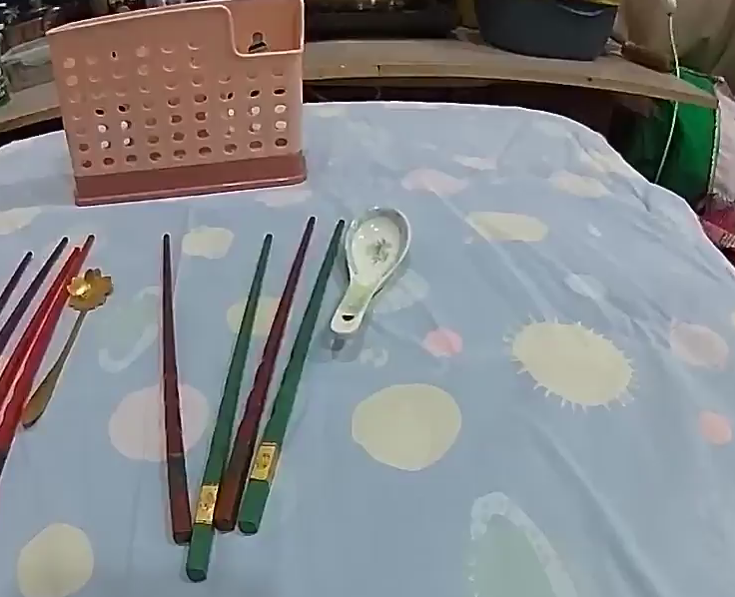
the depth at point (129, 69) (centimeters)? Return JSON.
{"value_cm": 40.6}

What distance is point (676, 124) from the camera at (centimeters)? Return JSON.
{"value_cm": 91.9}

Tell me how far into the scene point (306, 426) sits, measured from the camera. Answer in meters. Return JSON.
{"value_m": 0.253}

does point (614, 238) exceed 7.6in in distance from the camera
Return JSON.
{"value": true}

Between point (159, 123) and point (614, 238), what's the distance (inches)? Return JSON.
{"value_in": 13.1}

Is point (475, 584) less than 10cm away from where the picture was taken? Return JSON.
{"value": false}

